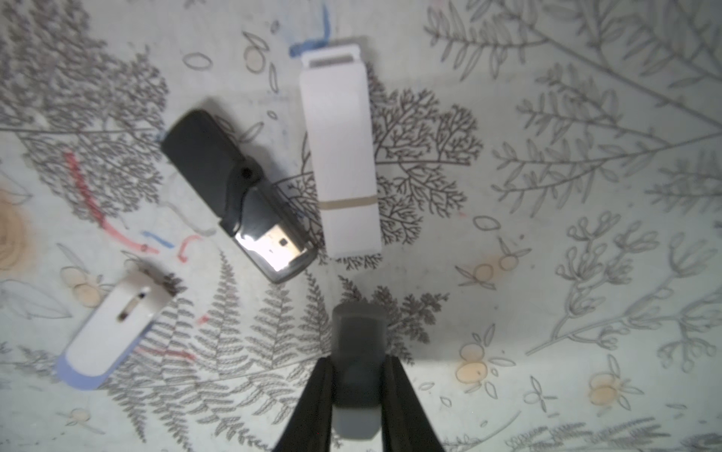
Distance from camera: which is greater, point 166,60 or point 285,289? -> point 285,289
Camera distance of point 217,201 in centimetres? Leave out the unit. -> 7.7
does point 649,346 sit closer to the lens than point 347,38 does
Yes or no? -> no
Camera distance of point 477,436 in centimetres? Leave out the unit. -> 11.7
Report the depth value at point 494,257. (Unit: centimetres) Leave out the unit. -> 8.9
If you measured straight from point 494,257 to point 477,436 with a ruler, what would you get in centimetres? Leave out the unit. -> 8.5
